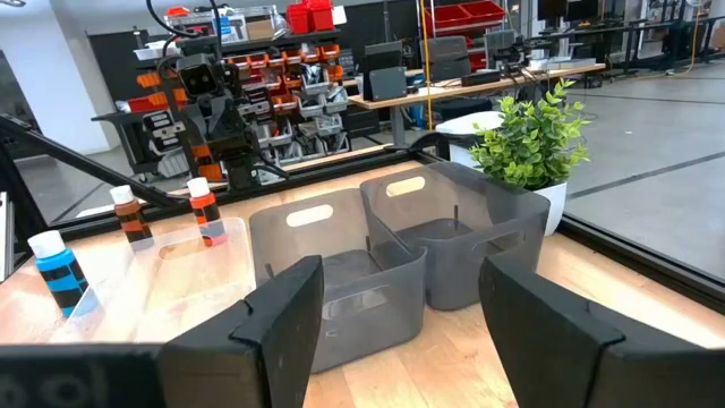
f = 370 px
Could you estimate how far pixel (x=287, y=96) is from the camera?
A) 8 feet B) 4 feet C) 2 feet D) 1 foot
A)

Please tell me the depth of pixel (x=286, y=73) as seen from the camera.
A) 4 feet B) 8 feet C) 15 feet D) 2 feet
B)

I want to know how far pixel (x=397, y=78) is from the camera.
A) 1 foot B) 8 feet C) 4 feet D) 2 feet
B)

